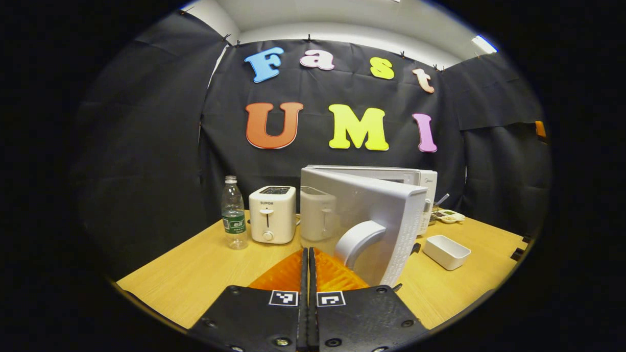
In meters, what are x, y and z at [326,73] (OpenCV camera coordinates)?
(0.079, -0.701, 0.794)

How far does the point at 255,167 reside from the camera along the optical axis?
0.764 meters

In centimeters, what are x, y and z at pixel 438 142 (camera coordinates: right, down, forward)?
(81.6, -24.8, 81.0)

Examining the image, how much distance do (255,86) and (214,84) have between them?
0.249 meters

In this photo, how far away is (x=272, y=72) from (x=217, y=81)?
330 millimetres

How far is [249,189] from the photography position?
760 millimetres

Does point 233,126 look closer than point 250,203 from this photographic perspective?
No

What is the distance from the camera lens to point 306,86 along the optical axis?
2.600ft

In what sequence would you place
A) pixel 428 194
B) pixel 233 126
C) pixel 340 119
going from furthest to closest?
pixel 340 119 > pixel 233 126 > pixel 428 194

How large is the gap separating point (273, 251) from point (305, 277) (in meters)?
0.328

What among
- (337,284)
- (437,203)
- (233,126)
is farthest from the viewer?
(233,126)

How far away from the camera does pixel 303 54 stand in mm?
771

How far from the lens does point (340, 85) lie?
2.655 feet

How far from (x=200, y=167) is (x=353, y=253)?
2.646ft

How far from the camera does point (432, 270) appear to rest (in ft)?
0.764

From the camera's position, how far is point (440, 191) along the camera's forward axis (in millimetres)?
809

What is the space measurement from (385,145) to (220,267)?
924mm

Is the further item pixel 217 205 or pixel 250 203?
pixel 217 205

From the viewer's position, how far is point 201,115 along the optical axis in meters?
0.645

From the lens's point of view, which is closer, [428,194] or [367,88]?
[428,194]

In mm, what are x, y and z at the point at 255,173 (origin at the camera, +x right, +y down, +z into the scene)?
(-284, -16, 764)

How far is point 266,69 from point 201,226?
3.482 feet

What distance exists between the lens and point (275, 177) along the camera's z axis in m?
0.782
